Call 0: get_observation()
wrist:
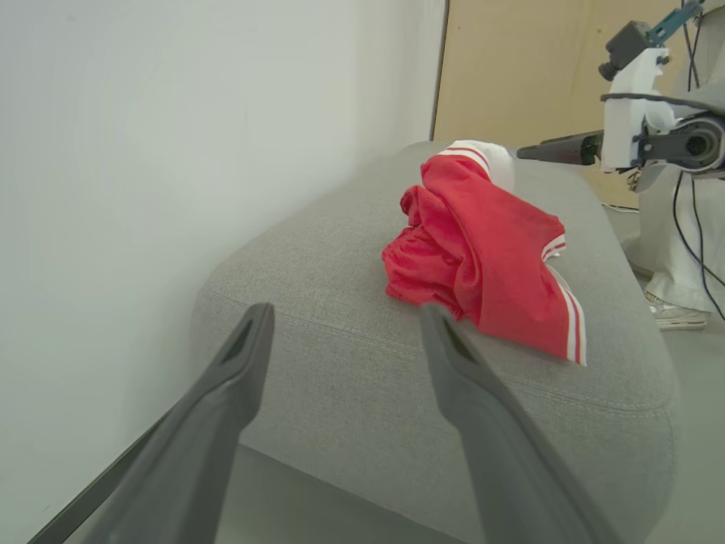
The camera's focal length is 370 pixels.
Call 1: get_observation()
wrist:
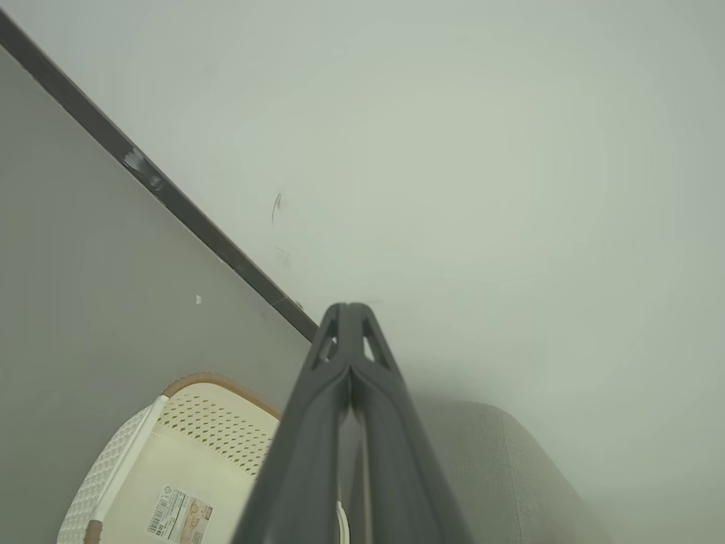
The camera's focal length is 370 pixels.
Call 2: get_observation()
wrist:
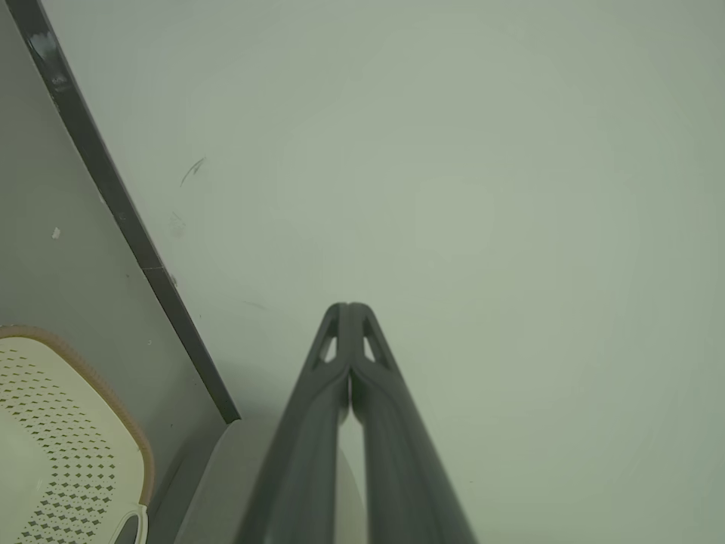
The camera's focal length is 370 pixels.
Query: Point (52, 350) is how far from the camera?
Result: 32.4 cm
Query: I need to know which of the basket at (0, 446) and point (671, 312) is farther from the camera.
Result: Point (671, 312)
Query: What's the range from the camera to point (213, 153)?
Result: 51.2 cm
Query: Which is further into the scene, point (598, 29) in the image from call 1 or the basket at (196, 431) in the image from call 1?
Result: The basket at (196, 431) in the image from call 1
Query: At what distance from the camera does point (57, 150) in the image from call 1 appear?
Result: 49.8 cm
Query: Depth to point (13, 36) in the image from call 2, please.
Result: 42.1 cm
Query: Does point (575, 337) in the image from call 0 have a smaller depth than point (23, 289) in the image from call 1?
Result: Yes
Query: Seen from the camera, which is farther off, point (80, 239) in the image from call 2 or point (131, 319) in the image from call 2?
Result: Point (131, 319) in the image from call 2
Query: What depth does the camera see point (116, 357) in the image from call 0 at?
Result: 47.6 cm
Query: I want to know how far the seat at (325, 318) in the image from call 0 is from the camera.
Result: 36.9 cm
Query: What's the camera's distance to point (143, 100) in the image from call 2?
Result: 47.7 cm
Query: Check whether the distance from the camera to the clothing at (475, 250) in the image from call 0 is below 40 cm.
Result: Yes
